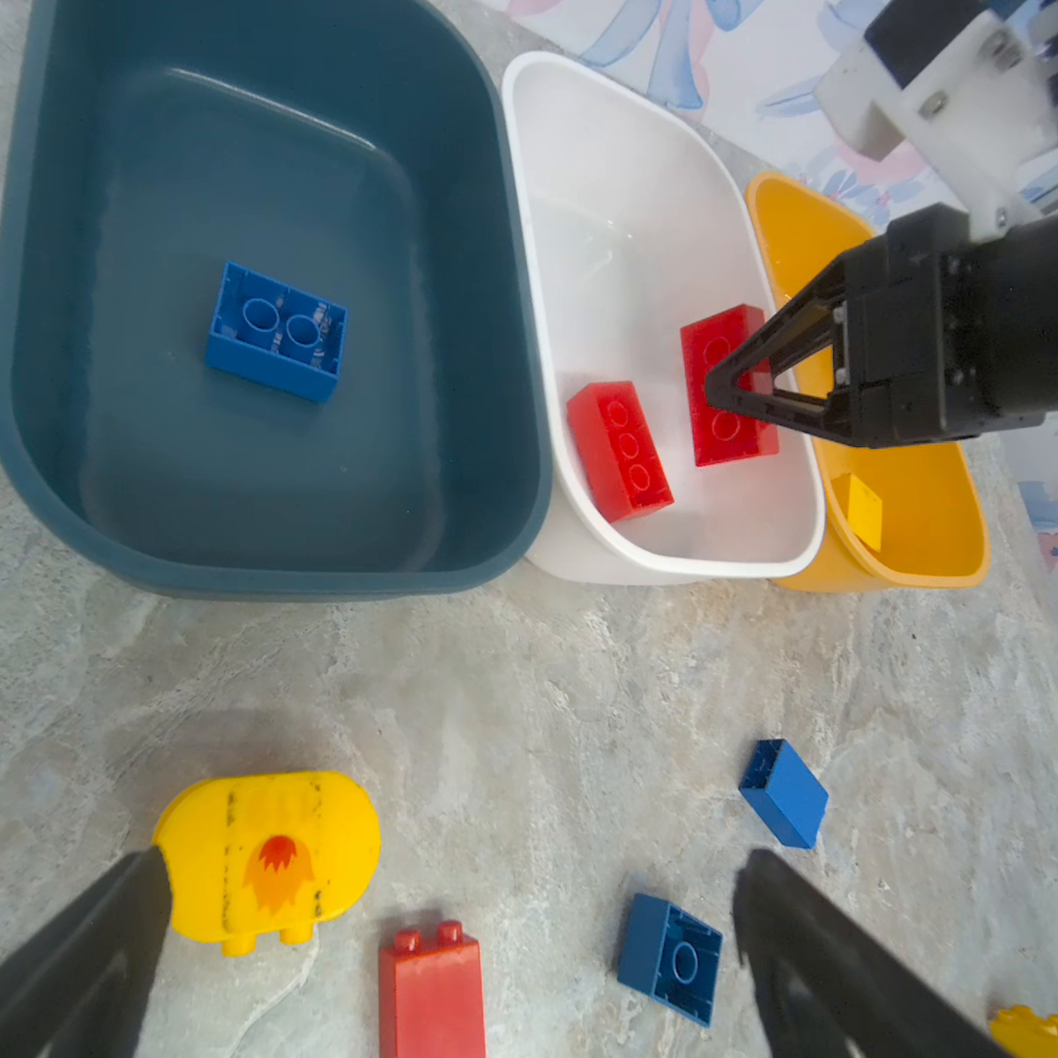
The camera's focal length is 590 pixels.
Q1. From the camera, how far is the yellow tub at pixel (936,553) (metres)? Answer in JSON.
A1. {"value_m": 0.372}

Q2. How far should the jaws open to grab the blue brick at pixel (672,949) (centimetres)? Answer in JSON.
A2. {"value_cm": 3.9}

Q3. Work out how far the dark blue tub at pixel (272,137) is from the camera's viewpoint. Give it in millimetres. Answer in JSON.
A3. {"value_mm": 271}

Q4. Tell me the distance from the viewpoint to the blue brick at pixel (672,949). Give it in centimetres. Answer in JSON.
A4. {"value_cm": 23.2}

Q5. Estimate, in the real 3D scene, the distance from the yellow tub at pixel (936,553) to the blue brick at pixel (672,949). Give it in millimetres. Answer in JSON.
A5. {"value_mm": 297}

